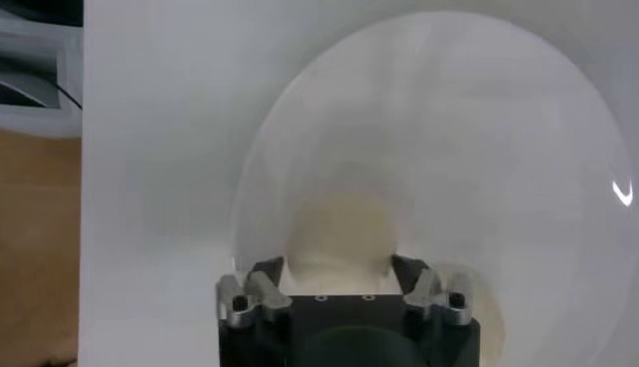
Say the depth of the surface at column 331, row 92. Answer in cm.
22.6

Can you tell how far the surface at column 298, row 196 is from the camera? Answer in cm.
23.5

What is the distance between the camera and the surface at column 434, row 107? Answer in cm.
24.6

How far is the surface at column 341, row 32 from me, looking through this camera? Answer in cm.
24.1

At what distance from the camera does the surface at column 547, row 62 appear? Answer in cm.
24.3

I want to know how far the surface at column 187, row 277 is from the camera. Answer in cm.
23.5

